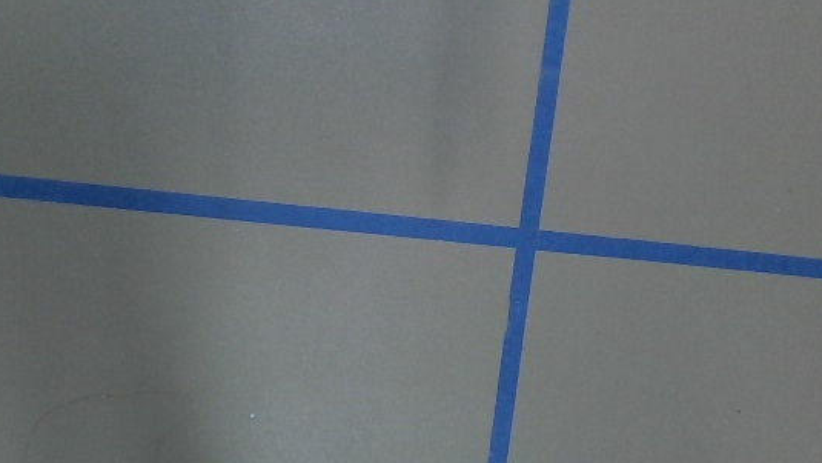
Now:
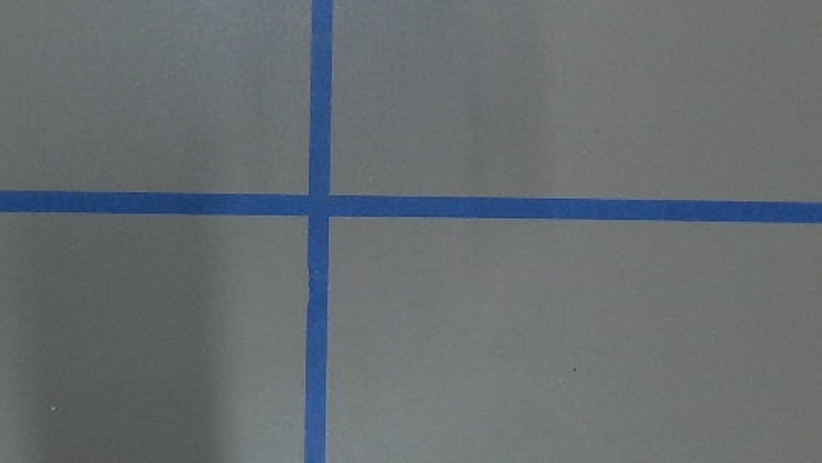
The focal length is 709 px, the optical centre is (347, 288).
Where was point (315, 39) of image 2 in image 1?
[543, 73]
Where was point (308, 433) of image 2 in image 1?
[491, 454]
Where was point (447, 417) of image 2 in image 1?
[620, 447]
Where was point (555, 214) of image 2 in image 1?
[743, 265]
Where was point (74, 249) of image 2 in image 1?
[286, 263]
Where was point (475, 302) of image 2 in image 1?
[660, 342]
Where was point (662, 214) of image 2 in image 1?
out of view
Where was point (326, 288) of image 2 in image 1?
[524, 319]
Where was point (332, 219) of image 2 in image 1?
[538, 252]
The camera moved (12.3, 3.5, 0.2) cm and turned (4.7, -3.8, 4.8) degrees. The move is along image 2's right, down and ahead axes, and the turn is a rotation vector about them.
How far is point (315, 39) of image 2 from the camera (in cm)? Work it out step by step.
In image 1: (543, 73)
Lens distortion: small
Without the rotation = (543, 73) rotated by (-4.7, 3.8, -4.8) degrees = (573, 114)
Disparity in x = 573 − 315 = 258 px
Pixels from centre = 573 − 347 = 226 px
Depth = (focal length × move right − pixels from centre × move ahead) ÷ disparity = (709 × 12.3 − 226 × 0.2) ÷ 258 = (8720.7 − 45.2) ÷ 258 = 8675.5 ÷ 258 = 33.6 cm
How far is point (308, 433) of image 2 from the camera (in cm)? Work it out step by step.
In image 1: (491, 454)
Lens distortion: small
Without the rotation = (491, 454) rotated by (-4.7, 3.8, -4.8) degrees = (561, 505)
Disparity in x = 561 − 308 = 253 px
Pixels from centre = 561 − 347 = 214 px
Depth = (focal length × move right − pixels from centre × move ahead) ÷ disparity = (709 × 12.3 − 214 × 0.2) ÷ 253 = (8720.7 − 42.8) ÷ 253 = 8677.9 ÷ 253 = 34.3 cm
